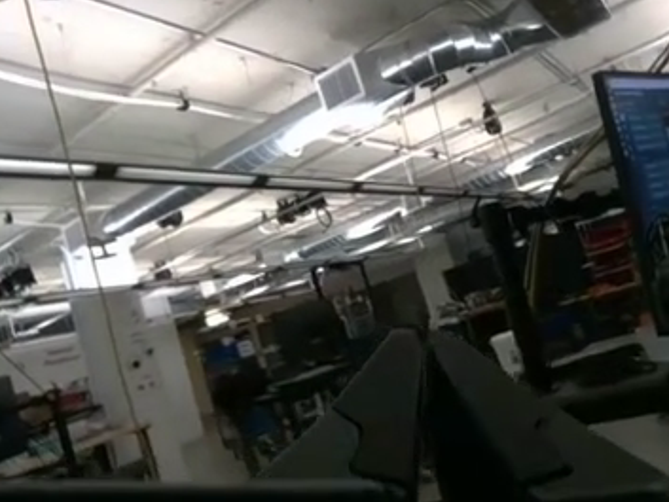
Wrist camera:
Work out how far the surface at (317, 232) is from the camera's viewpoint. Reply in plain English.
=> Seen from the camera, the surface at (317, 232) lies at a depth of 18.0 ft.
I want to know how far the surface at (287, 336) is from the camera. Reply in plain English.
=> Seen from the camera, the surface at (287, 336) lies at a depth of 15.6 ft.
How much distance separates the camera from the surface at (80, 61)? Reply in plain English.
=> Relative to the camera, the surface at (80, 61) sits at a depth of 11.2 ft.
What's the depth of the surface at (25, 446) in this frame? Reply in plain English.
=> Seen from the camera, the surface at (25, 446) lies at a depth of 10.4 ft.
